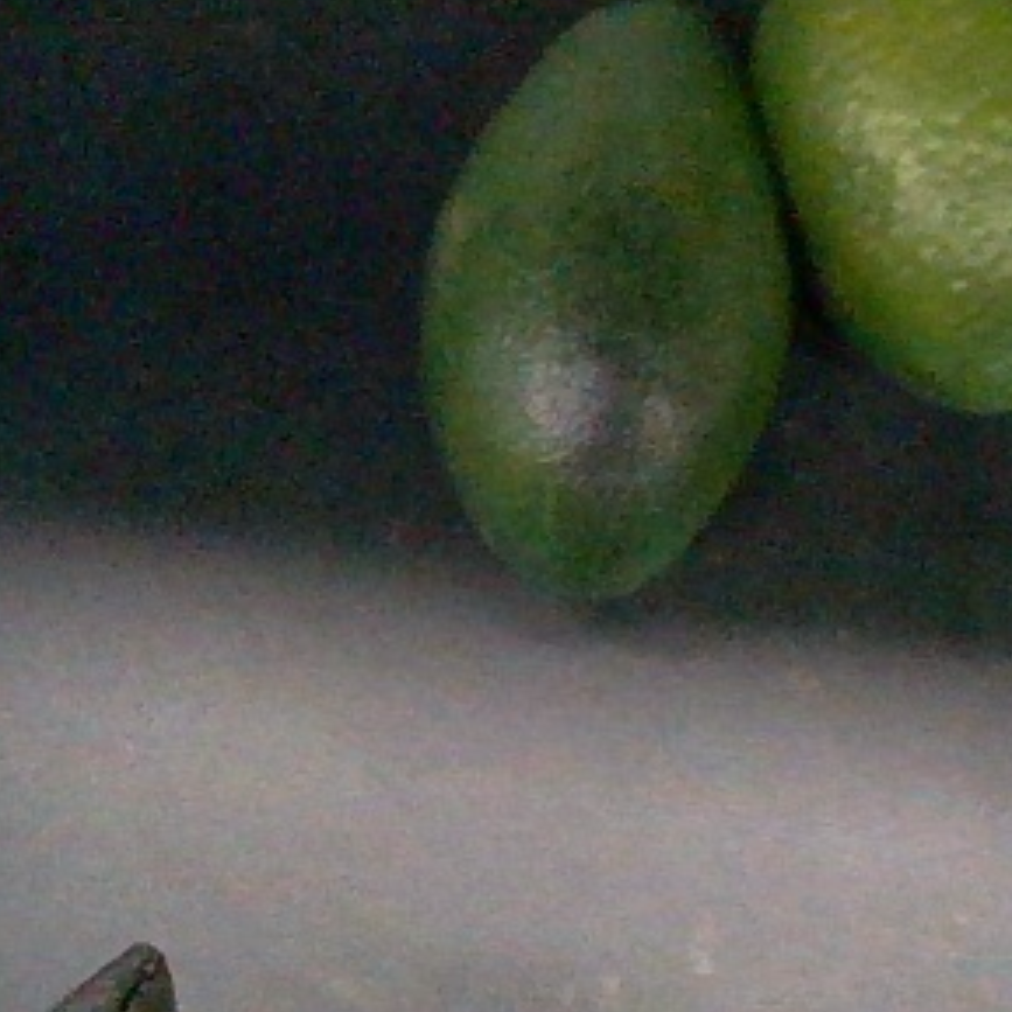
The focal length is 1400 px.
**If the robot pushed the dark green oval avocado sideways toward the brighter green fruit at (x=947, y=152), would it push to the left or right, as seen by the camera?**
Right.

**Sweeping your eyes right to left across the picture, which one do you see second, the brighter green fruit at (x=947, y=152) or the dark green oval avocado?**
The dark green oval avocado.

